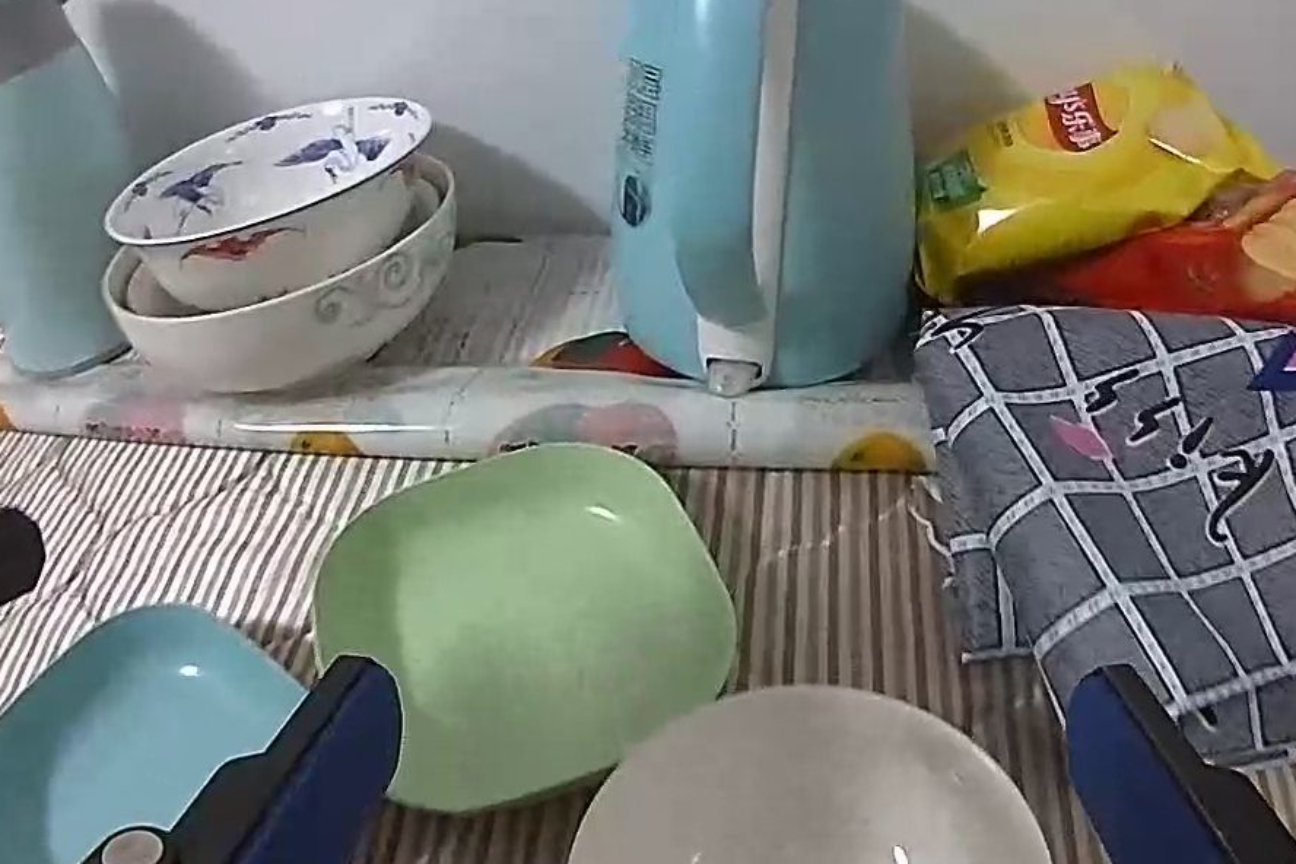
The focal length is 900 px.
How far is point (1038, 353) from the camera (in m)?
0.33
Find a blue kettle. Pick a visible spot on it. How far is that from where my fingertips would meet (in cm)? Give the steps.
Where the fingertips would meet: at (741, 674), depth ≈ 12.9 cm
Blue kettle: at (734, 40), depth ≈ 27.0 cm
Forward = object depth − fingertip depth = 27.0 − 12.9 = 14.1 cm
Right of the fingertips ≈ -0.1 cm
Down from the fingertips ≈ -16.0 cm
Total distance = √(forward² + right² + down²) = √(14.1² + (-0.1)² + (-16.0)²) = 21.3 cm
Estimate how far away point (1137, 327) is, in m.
0.33
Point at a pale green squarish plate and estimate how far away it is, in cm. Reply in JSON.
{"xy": [540, 600], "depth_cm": 33.5}
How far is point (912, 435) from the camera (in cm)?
36.1
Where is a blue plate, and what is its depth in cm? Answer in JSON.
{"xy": [127, 724], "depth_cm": 27.2}
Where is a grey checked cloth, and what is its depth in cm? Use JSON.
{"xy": [1156, 494], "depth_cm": 30.5}
